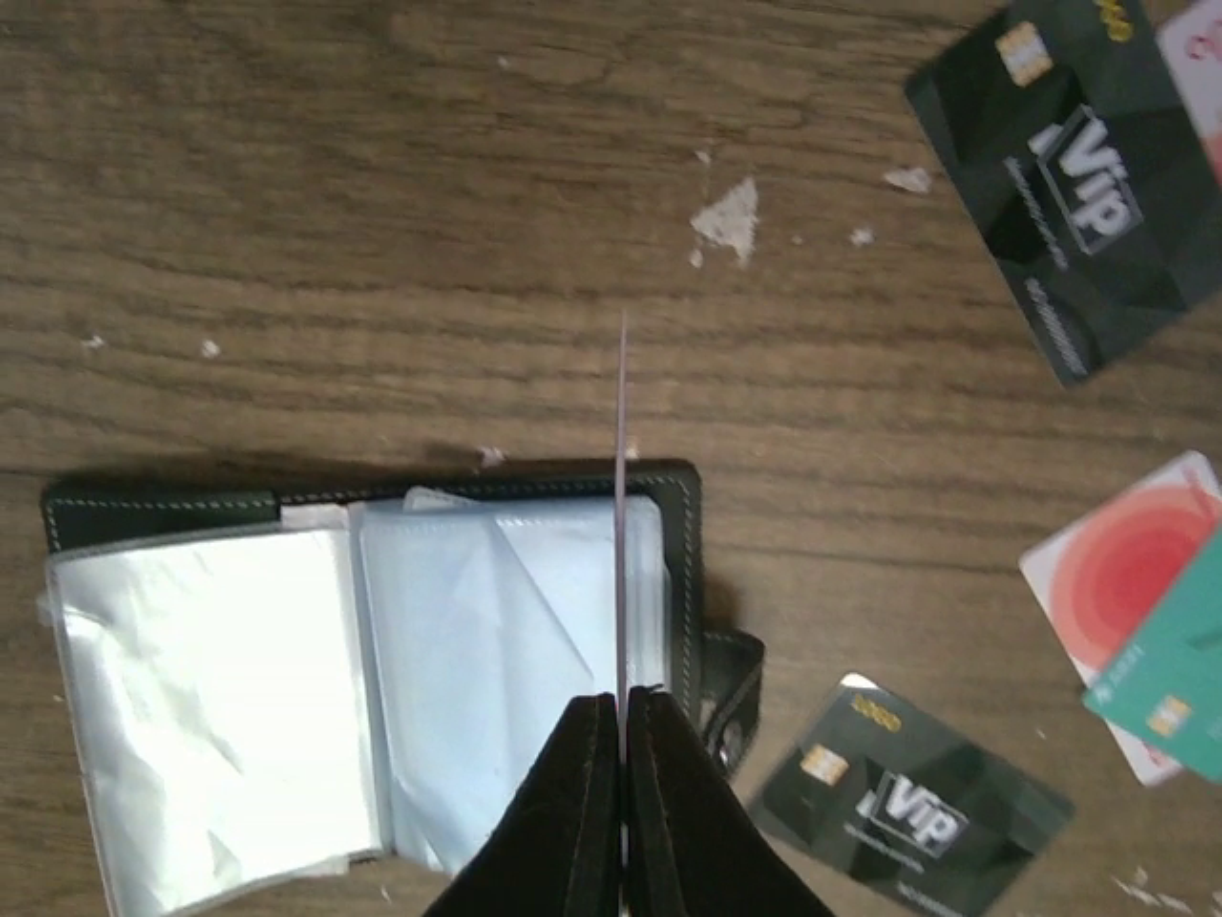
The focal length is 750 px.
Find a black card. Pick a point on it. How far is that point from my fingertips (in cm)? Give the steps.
Where the fingertips would meet: at (623, 737), depth ≈ 9.5 cm
Black card: at (1054, 119), depth ≈ 16.9 cm
Forward = object depth - fingertip depth = 16.9 - 9.5 = 7.4 cm
Right of the fingertips ≈ 9.9 cm
Down from the fingertips ≈ -11.4 cm
Straight-line distance = sqrt(forward^2 + right^2 + down^2) = sqrt(7.4^2 + 9.9^2 + (-11.4)^2) = 16.8 cm
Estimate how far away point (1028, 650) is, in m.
0.202
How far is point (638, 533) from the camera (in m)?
0.177
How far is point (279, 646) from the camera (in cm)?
17.1
